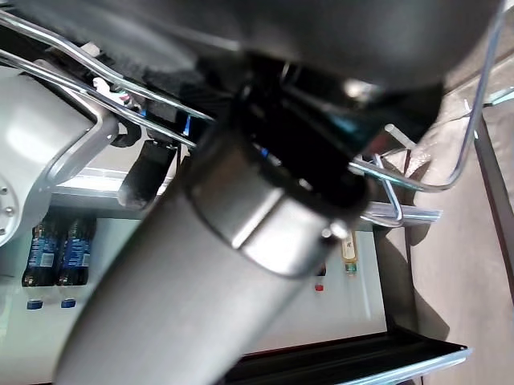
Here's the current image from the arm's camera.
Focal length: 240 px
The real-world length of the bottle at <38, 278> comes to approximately 0.217 meters.
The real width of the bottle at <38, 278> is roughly 0.061 meters.
